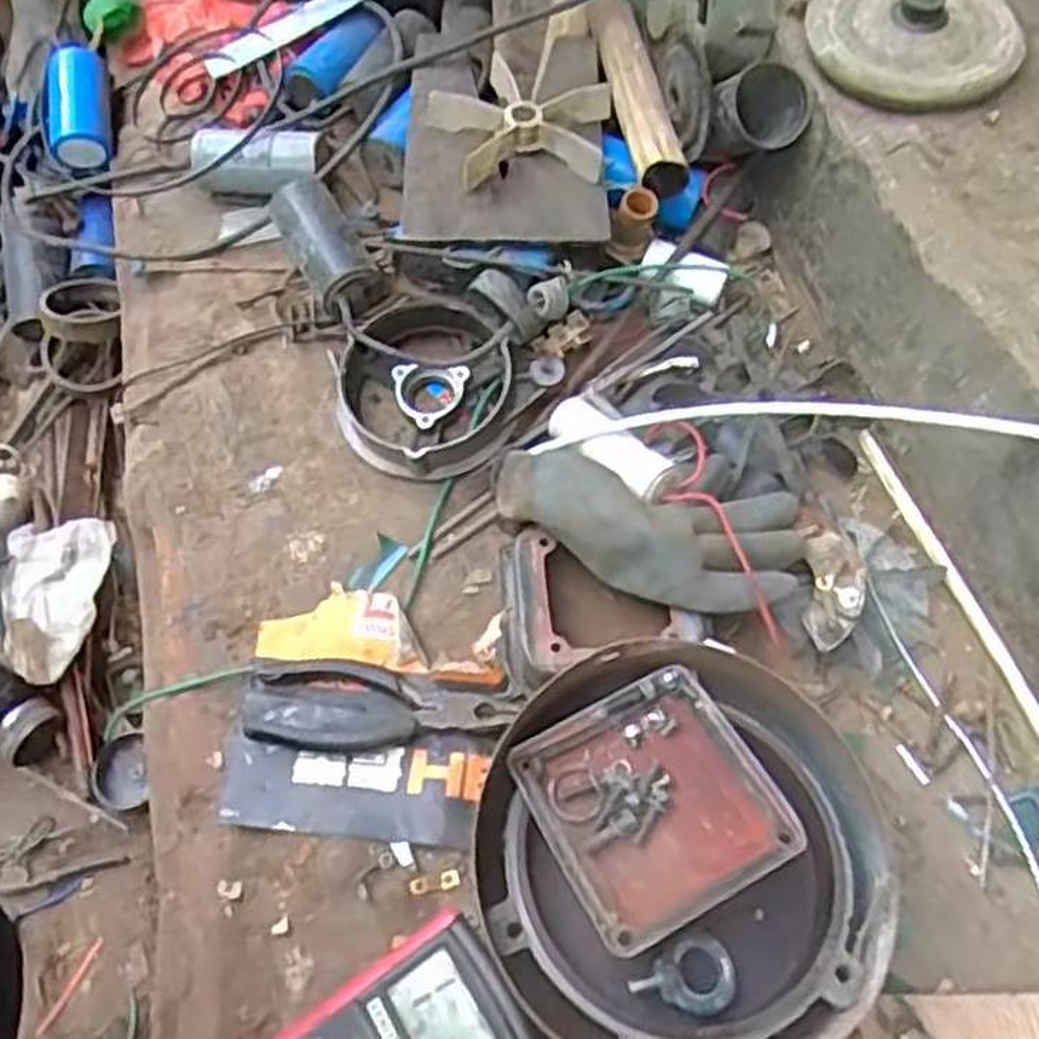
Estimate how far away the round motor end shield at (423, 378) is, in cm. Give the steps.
Edge pixels: (423, 299), (423, 482)
True size parallel to the image plane ≈ 12.7 cm
Size in the image = 482 - 299 = 183 px
Focal length ≈ 960 px
Depth = focal length * true size / size in the image = 960 * 12.7 / 183 = 66.6 cm
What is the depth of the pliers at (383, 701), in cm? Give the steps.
Edge pixels: (244, 694), (512, 721)
True size parallel to the image plane ≈ 15.8 cm
Size in the image = sqrt((512 - 244)^2 + (721 - 694)^2) = 269 px
Depth = focal length * true size / size in the image = 960 * 15.8 / 269 = 56.4 cm
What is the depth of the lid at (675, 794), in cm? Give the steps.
Edge pixels: (596, 701), (717, 907)
True size parallel to the image plane ≈ 11.8 cm
Size in the image = sqrt((717 - 596)^2 + (907 - 701)^2) = 239 px
Depth = focal length * true size / size in the image = 960 * 11.8 / 239 = 47.4 cm
